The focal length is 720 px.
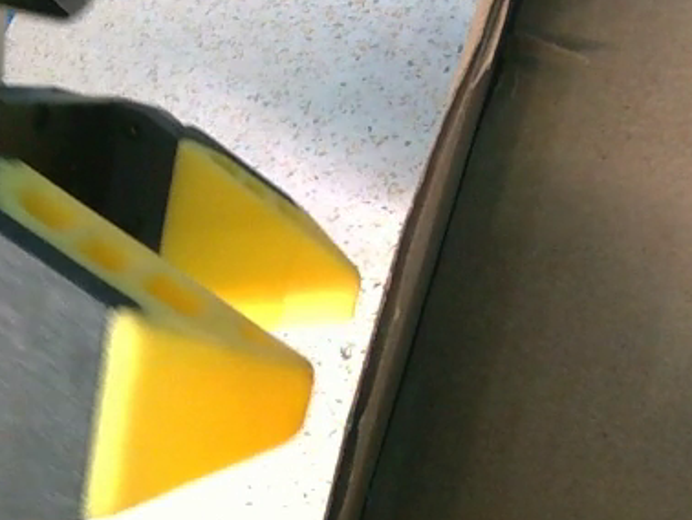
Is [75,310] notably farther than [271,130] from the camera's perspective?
No

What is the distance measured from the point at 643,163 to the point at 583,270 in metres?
0.018

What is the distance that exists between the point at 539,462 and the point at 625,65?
6.3cm

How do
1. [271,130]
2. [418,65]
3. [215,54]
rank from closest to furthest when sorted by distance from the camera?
[418,65] < [271,130] < [215,54]

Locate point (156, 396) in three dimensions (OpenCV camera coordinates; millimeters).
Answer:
(-27, 20, 104)

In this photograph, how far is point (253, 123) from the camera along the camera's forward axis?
0.407 meters

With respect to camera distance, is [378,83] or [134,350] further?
[378,83]

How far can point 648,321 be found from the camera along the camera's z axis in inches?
3.80

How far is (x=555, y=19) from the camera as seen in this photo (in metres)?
0.121

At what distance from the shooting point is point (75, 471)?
0.104m

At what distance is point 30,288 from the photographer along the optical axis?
99 mm

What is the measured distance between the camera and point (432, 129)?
33.8cm

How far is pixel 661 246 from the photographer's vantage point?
0.099 metres

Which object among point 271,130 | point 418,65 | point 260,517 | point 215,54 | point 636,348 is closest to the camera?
point 636,348

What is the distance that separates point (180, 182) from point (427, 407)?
0.370 ft

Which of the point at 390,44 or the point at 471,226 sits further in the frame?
the point at 390,44

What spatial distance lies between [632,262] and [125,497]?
82 millimetres

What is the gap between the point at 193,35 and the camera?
46.7 cm

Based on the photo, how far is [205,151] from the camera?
197 millimetres

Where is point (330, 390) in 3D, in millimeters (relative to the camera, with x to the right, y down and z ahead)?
(-7, 58, 316)

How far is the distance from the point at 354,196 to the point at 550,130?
237 millimetres

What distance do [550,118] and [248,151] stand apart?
11.88 inches

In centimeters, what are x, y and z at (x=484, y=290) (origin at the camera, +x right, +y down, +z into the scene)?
(2.1, 0.5, 11.0)
